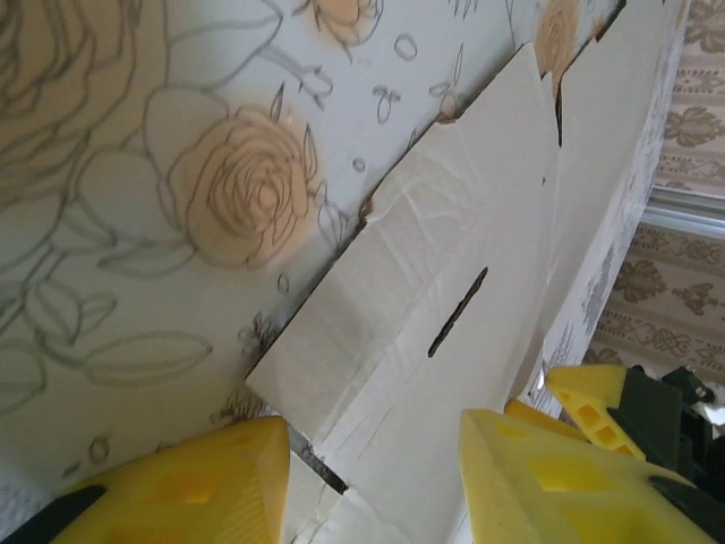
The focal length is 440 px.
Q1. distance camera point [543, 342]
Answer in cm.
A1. 31.5

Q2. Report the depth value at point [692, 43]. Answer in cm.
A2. 42.5

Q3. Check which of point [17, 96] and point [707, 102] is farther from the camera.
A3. point [707, 102]

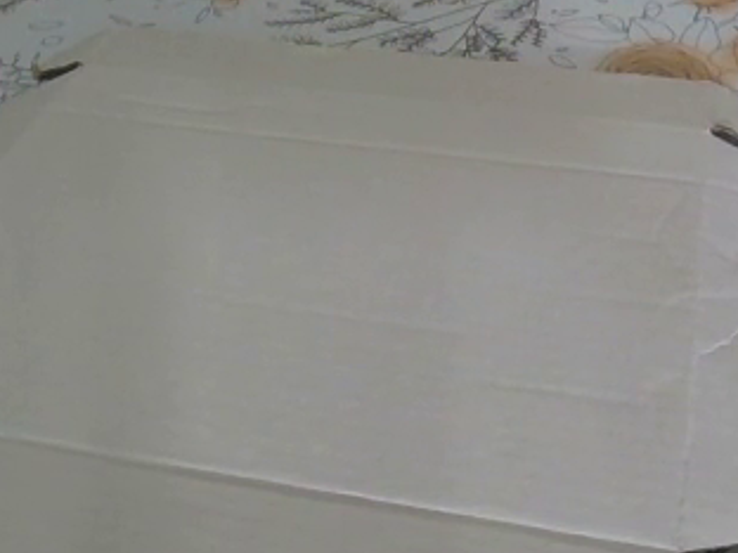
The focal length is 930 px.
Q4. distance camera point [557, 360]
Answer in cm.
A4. 21.1

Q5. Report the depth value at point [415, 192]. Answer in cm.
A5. 25.6

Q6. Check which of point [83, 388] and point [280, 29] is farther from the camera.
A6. point [280, 29]

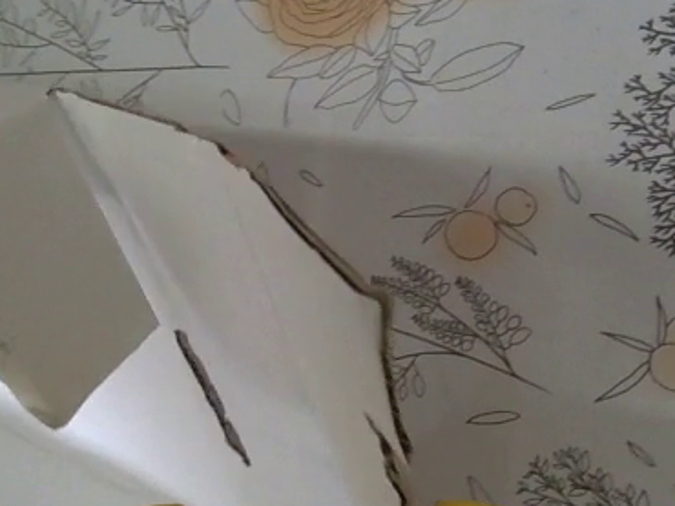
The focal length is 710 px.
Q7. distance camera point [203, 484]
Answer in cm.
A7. 17.1

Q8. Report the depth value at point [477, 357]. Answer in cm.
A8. 15.2

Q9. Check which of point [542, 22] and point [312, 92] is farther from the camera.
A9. point [312, 92]

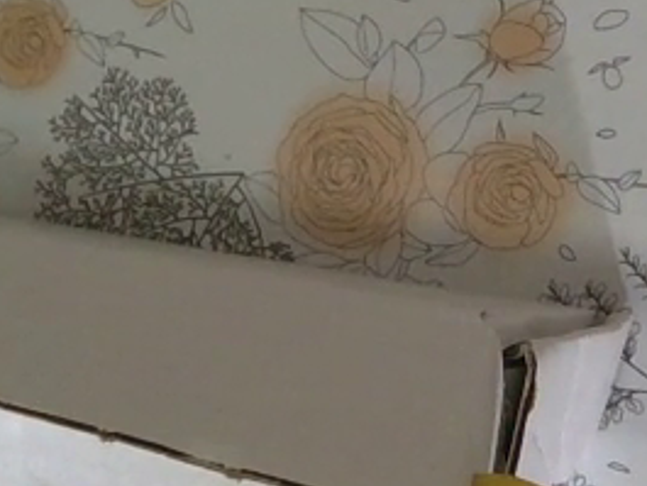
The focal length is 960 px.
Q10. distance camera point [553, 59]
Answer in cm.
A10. 22.4

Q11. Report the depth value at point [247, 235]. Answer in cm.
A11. 25.4

